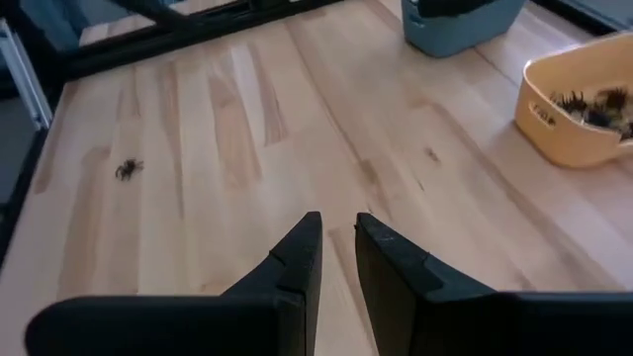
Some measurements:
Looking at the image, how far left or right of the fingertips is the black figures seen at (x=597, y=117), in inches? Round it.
About 11 inches right.
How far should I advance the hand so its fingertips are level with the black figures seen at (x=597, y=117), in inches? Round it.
I'd say 9 inches.
